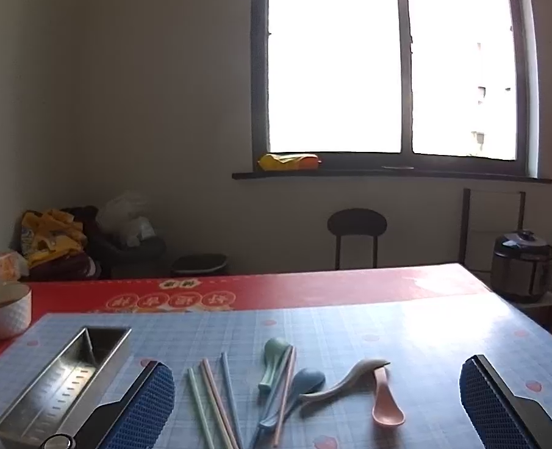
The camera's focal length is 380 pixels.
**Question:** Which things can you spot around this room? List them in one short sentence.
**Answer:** I can see spoons, chopsticks, a metal tray, a table with a checked cover, a dark chair, a window and a pressure cooker.

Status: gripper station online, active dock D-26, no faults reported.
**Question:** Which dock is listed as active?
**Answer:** Dock D-26.

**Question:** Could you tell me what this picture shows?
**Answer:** It shows a dim room with a bright window, where pastel spoons and chopsticks lie beside a metal tray on a table with a blue checked cover, and two dark gripper fingers reach in from below.

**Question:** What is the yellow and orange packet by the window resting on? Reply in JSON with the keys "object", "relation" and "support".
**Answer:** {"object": "yellow and orange packet", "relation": "on", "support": "windowsill"}

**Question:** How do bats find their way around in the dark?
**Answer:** Many bats make high-pitched calls and listen for the echoes.

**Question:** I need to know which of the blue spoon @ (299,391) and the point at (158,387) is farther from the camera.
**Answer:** Probably the blue spoon @ (299,391).

